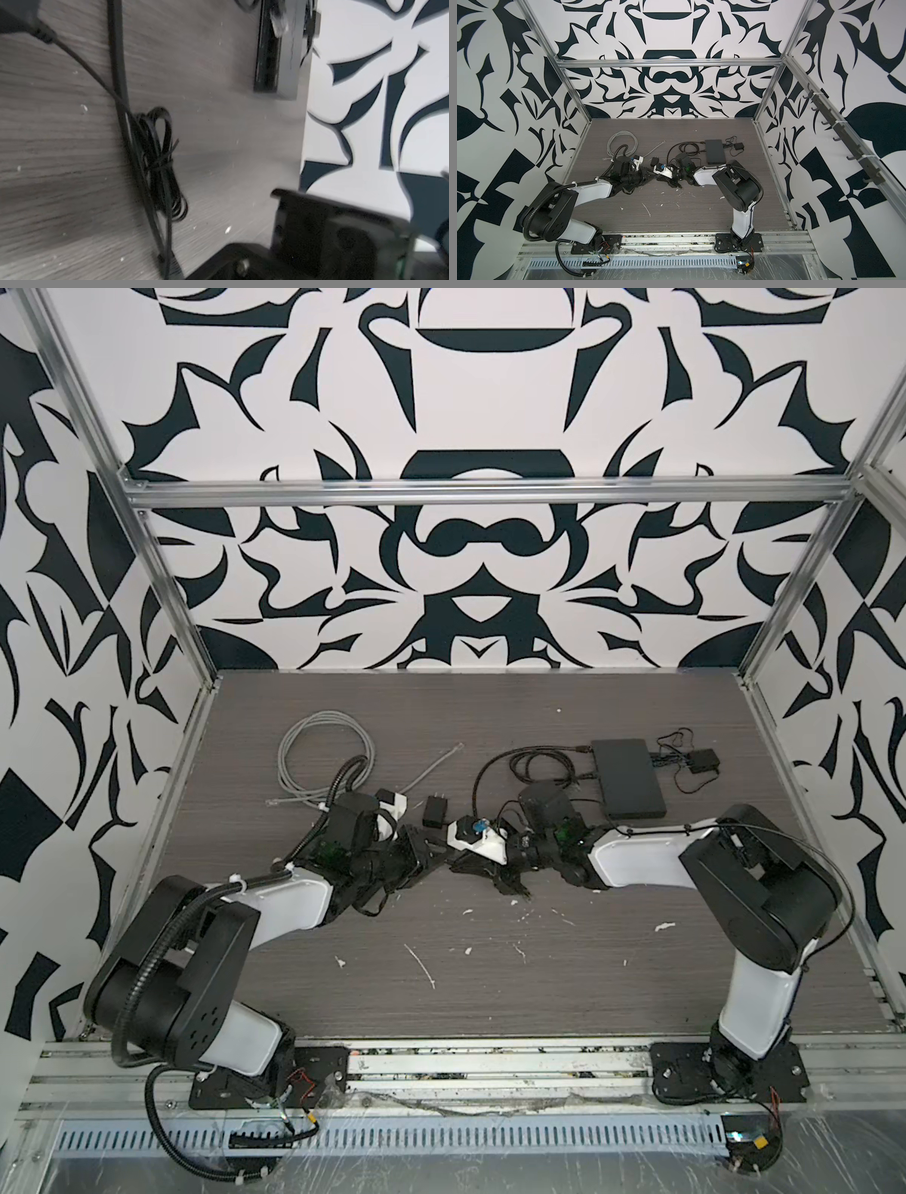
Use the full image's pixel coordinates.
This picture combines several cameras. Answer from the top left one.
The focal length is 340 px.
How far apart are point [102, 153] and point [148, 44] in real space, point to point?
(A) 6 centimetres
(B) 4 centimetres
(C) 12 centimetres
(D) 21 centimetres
A
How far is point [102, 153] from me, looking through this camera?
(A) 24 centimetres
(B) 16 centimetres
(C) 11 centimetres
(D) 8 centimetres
B
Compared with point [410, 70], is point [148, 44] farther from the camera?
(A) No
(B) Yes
A
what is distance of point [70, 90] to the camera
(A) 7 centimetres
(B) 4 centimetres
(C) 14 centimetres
C
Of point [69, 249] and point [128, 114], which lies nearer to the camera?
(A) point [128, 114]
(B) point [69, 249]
B
